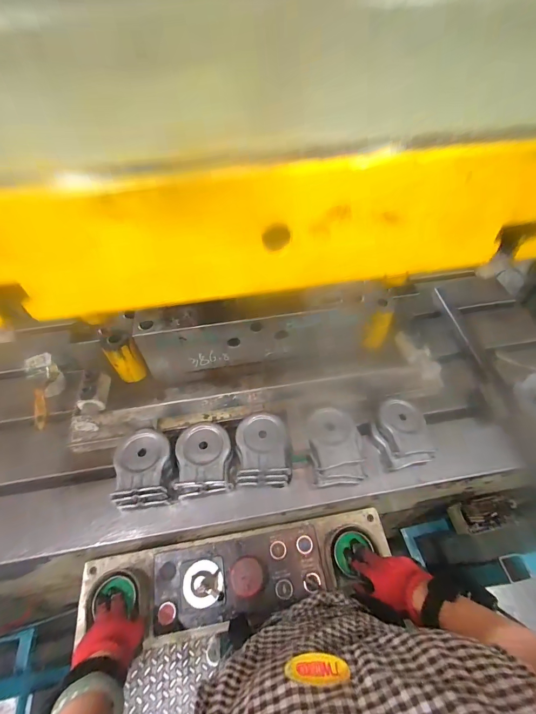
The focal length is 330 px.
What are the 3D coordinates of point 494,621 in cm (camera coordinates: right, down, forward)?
(25.4, 29.7, 36.7)

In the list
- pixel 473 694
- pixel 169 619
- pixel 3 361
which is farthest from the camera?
pixel 3 361

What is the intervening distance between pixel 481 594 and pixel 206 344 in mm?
524

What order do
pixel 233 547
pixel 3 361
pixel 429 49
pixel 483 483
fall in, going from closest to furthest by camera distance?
pixel 429 49 < pixel 233 547 < pixel 483 483 < pixel 3 361

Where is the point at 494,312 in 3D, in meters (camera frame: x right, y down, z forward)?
(0.704, -0.137, 1.019)

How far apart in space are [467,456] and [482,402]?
129mm

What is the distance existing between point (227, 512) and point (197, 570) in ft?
0.345

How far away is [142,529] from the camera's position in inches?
23.48

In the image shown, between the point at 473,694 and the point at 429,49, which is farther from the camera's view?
the point at 429,49

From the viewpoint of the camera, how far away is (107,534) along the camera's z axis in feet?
1.918

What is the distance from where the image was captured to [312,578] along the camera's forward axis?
575mm

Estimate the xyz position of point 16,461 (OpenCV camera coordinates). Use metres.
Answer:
(-0.515, 0.214, 0.670)

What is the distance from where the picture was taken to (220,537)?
25.07 inches

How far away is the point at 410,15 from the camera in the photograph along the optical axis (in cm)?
46.4

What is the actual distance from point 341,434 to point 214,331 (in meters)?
0.310

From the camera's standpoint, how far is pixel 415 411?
67.7 centimetres

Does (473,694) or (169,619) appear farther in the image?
(169,619)

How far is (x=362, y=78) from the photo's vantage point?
0.548 m

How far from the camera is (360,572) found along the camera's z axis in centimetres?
52.3

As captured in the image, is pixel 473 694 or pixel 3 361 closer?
pixel 473 694

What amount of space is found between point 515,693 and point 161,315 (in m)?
0.529

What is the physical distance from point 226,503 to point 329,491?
0.649 ft

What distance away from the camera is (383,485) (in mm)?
614
